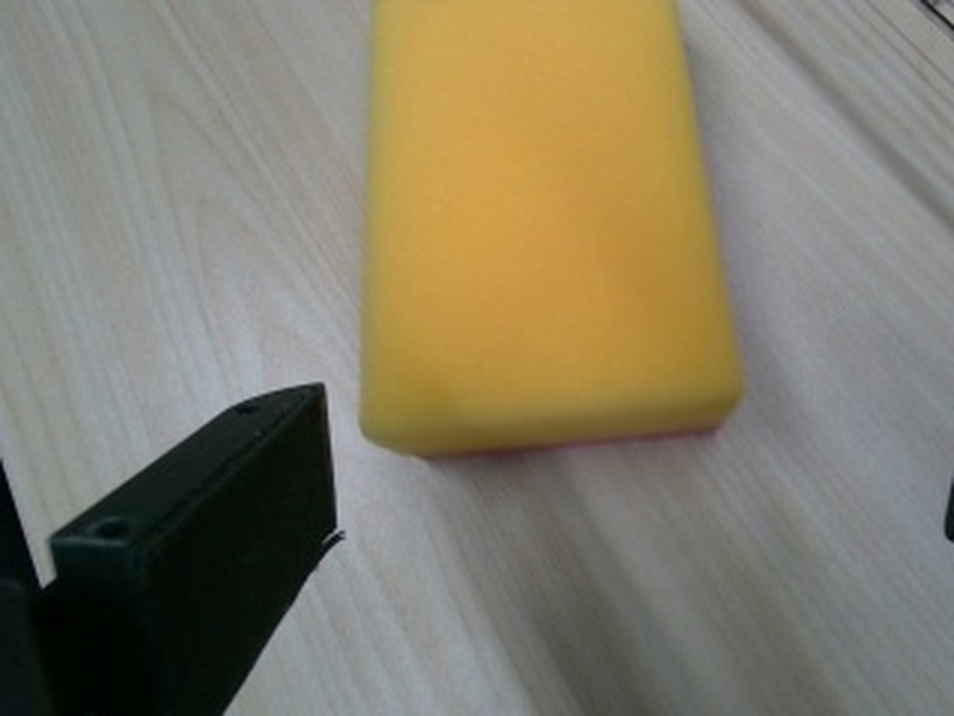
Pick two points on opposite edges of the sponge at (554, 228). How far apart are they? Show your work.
Real size: about 6.8 cm
Edges: (368, 228), (714, 228)
Apparent size = 714 - 368 = 346 px
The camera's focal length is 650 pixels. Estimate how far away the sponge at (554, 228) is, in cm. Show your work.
Depth = focal length * real size / apparent size = 650 * 6.8 / 346 = 12.8 cm
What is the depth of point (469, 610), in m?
0.14
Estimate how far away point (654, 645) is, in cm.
13.1
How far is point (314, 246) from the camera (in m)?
0.17
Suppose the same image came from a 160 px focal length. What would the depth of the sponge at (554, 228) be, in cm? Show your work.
Depth = focal length * real size / apparent size = 160 * 6.8 / 346 = 3.1 cm
